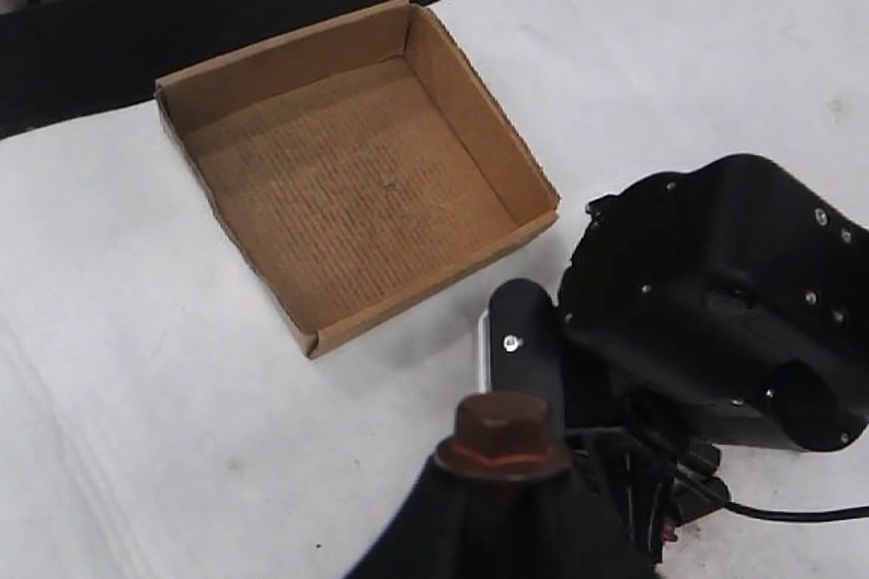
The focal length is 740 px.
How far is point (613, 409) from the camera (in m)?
0.285
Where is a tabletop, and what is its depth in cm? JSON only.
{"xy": [180, 468], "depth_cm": 34.3}
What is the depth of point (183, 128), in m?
0.394
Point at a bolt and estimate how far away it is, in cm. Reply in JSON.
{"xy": [504, 431], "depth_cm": 10.5}
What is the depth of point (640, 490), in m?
0.325
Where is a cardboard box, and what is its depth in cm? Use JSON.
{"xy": [356, 181], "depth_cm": 42.1}
